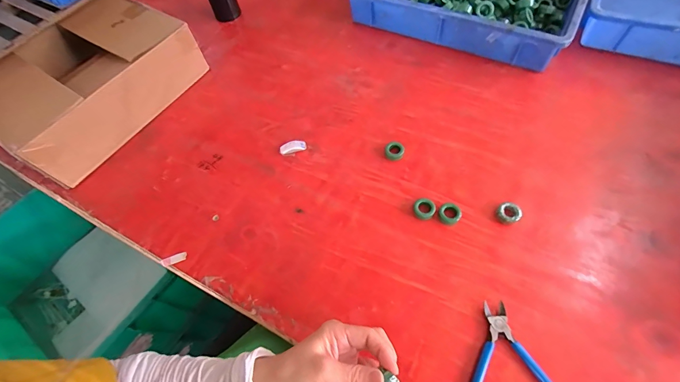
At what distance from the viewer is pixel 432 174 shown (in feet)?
1.737

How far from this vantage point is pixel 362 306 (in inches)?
17.33

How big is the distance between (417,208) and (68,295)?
3.543 ft

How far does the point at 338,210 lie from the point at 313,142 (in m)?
0.141

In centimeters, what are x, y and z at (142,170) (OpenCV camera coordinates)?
(-35.2, -3.8, 59.6)

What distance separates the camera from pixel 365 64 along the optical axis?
67.8 centimetres

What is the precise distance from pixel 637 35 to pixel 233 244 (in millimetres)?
766

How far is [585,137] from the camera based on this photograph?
0.542 meters

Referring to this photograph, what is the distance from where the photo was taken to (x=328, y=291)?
453mm

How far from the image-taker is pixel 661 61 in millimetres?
607

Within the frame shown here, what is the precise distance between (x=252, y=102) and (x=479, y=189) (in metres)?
0.431

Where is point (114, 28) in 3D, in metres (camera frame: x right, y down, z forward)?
(-0.413, -0.298, 0.611)

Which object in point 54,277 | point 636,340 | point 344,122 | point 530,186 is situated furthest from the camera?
point 54,277

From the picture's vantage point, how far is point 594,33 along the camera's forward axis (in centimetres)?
61.2

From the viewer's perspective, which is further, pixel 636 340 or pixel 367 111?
pixel 367 111

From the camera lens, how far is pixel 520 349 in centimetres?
39.6

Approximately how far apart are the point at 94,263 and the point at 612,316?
4.108ft

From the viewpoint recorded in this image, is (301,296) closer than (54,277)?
Yes

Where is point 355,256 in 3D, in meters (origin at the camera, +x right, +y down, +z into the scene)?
(0.022, 0.093, 0.473)

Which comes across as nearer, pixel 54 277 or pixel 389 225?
pixel 389 225

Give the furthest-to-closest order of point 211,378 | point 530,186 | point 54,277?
1. point 54,277
2. point 530,186
3. point 211,378

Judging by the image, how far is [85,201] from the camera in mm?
565

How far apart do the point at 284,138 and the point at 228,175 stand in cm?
11.4
